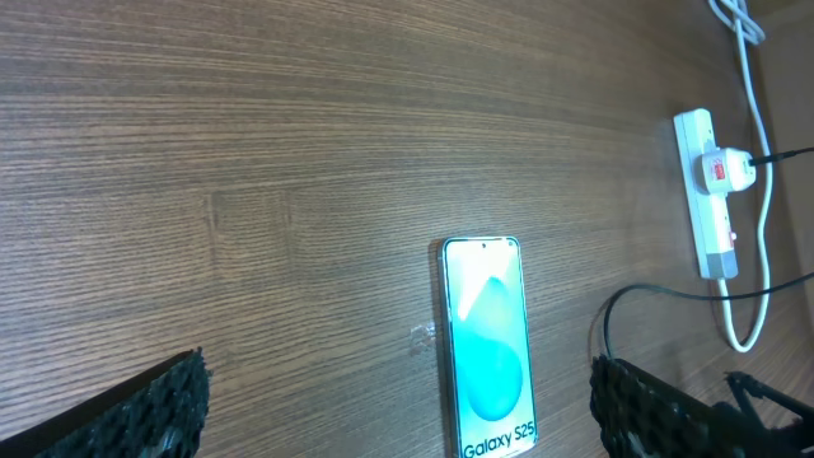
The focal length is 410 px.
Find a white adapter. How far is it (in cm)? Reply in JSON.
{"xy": [719, 172], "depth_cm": 45.0}
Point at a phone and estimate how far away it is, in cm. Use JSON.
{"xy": [492, 419], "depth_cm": 26.4}
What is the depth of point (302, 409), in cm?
20.7
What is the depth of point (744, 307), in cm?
54.6
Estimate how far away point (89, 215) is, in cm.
17.0
